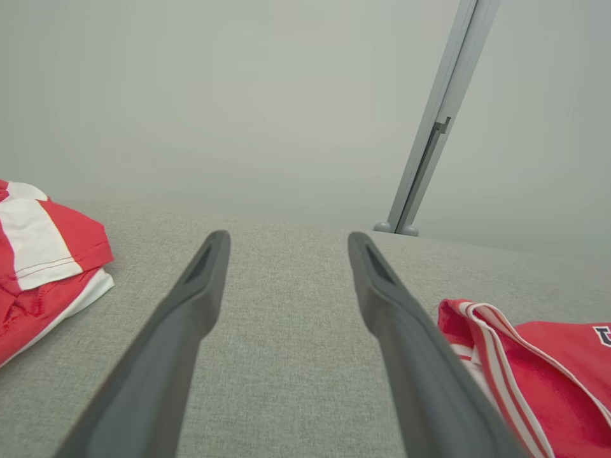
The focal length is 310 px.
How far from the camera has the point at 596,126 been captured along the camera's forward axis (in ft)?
2.106

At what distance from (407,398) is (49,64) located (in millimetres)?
820

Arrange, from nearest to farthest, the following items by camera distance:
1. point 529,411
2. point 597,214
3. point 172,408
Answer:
point 172,408
point 529,411
point 597,214

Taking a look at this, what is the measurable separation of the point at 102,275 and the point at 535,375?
1.136ft

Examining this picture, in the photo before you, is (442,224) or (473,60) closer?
(473,60)

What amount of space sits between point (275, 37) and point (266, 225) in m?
0.381

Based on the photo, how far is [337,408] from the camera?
210mm

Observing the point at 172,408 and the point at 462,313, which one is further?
the point at 462,313

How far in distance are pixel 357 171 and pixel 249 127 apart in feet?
0.831

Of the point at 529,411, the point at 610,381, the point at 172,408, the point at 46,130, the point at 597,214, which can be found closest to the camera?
the point at 172,408

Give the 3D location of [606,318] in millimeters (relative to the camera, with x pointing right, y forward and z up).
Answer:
(342, 347, -102)

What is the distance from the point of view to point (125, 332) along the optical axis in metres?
0.234

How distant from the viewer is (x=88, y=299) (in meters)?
0.246

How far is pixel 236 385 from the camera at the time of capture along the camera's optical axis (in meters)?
0.212

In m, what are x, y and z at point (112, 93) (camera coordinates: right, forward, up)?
(-0.392, 0.606, 0.276)

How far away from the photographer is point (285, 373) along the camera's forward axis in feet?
0.740

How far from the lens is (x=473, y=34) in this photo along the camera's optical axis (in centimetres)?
56.0

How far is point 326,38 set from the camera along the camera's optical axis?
0.564 m

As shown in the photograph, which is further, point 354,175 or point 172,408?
point 354,175

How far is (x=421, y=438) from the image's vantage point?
0.182 ft

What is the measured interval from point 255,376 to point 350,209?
1.848 feet

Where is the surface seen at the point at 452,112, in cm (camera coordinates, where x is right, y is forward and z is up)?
(30.1, 63.2, 24.0)

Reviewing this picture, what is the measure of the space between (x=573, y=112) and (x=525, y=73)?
0.475ft
